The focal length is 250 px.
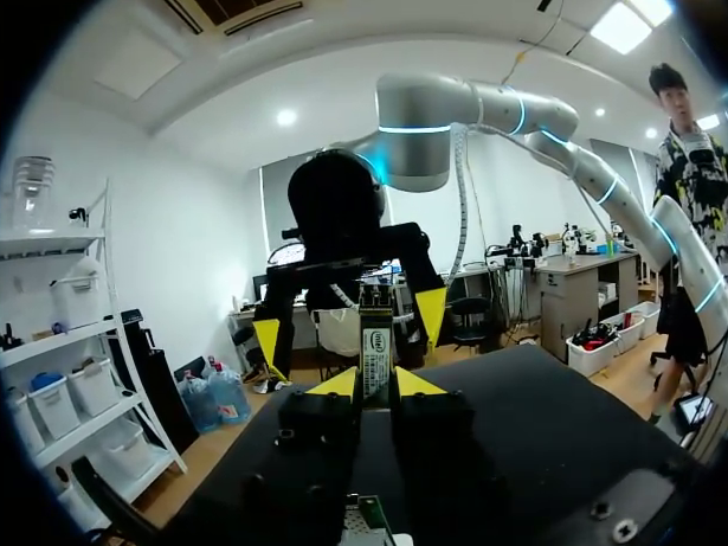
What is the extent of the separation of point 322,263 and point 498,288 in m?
2.674

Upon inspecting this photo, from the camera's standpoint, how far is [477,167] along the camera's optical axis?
2.737m

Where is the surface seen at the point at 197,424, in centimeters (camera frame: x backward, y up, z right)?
(-131.2, -113.9, -128.7)

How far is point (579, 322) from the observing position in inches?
51.13

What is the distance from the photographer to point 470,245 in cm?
278.0

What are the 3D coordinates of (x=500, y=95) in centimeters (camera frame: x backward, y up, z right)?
(-26.1, 26.8, 20.0)

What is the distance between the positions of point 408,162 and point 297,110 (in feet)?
7.251

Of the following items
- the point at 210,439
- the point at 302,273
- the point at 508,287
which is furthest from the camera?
the point at 508,287

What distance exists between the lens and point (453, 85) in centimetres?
23.3

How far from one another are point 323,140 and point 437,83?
2.841 meters

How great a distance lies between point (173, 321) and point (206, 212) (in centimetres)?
125.5

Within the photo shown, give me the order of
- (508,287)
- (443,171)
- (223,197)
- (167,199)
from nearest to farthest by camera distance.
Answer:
1. (443,171)
2. (167,199)
3. (508,287)
4. (223,197)

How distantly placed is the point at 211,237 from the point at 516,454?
2930mm

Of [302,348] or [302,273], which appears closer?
[302,273]

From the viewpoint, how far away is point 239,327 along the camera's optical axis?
8.454 ft

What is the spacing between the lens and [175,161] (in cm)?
177.8

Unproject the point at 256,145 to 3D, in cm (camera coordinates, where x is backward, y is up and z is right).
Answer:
(-233.5, 142.4, -121.6)

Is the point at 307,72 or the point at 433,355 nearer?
the point at 307,72

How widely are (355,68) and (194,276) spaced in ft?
7.659

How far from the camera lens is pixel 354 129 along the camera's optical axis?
8.240 feet

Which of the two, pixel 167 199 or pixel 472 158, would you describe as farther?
pixel 472 158

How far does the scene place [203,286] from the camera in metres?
2.154

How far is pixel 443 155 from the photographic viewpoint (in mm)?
287
